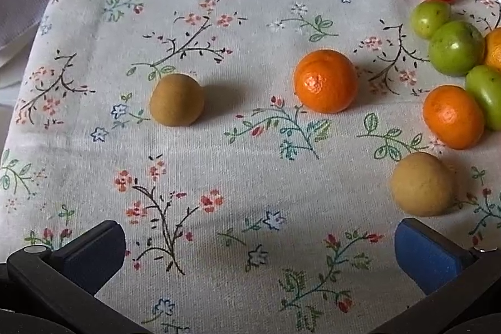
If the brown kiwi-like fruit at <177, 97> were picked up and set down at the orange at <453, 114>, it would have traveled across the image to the right.
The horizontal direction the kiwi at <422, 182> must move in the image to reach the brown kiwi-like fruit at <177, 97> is left.
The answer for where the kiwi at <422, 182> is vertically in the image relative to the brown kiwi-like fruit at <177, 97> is down.
